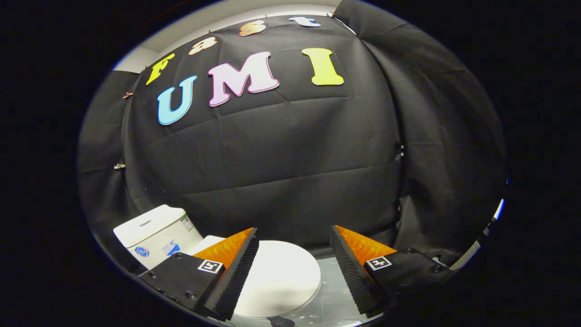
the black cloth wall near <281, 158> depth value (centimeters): 62.7
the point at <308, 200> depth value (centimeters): 66.0
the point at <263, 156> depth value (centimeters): 62.3
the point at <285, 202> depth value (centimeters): 65.8
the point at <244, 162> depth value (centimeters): 62.3
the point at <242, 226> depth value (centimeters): 67.2
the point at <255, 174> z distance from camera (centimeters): 63.3
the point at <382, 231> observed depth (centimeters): 73.2
